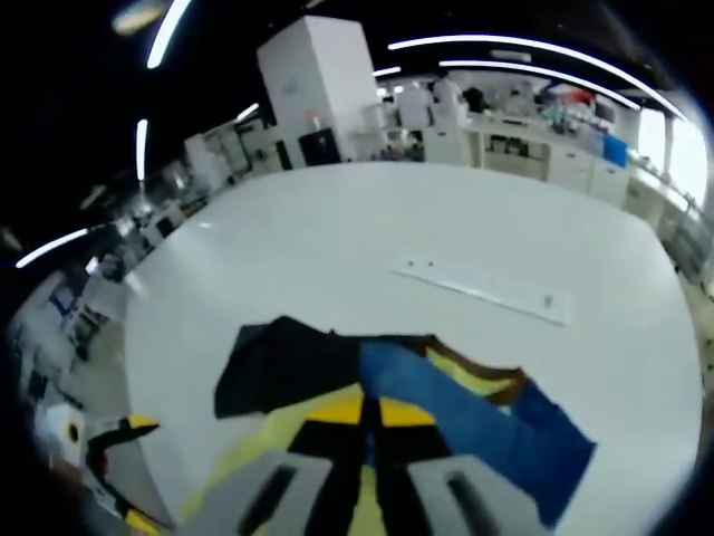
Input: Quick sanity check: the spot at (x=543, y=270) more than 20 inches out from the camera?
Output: No
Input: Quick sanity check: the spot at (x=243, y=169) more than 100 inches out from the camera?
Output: Yes
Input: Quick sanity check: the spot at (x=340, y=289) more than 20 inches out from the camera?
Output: No
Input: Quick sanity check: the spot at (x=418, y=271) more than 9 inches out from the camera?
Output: Yes
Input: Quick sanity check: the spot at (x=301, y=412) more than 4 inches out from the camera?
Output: Yes
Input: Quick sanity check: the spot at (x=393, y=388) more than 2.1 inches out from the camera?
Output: Yes
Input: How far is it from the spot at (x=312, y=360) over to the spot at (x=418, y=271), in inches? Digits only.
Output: 8.4
